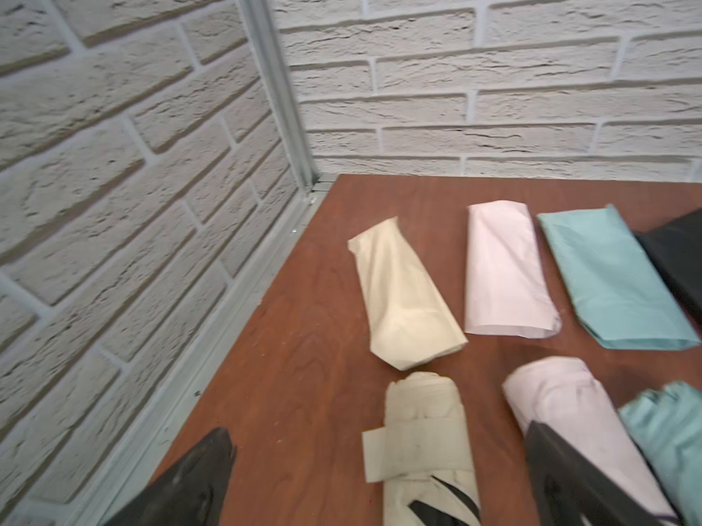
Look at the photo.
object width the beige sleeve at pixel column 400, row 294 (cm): 7.9
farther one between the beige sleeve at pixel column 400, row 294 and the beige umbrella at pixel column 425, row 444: beige sleeve
